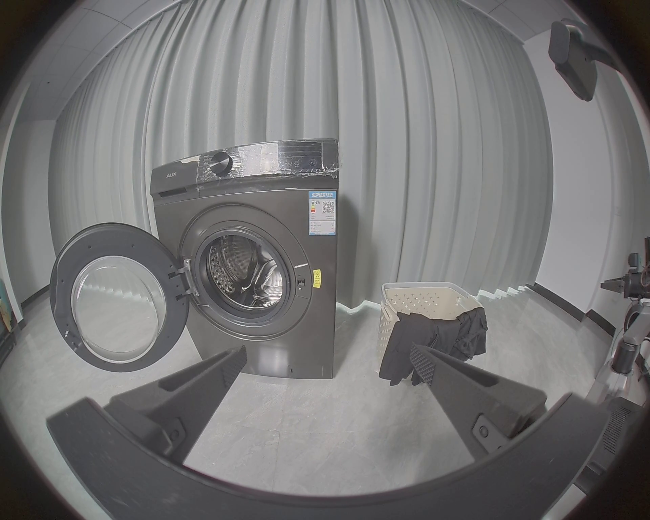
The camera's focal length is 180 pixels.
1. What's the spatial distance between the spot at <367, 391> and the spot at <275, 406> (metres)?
My estimate is 0.36 metres.
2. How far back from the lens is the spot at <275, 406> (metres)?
Looks like 0.53 metres.
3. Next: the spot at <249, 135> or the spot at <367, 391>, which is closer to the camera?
The nearer one is the spot at <367, 391>.
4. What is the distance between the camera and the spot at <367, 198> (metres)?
The camera is 0.95 metres from the spot at <367, 198>.
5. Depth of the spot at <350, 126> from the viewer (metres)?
Around 0.83 metres.
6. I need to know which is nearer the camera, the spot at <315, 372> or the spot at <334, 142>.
Going with the spot at <334, 142>.
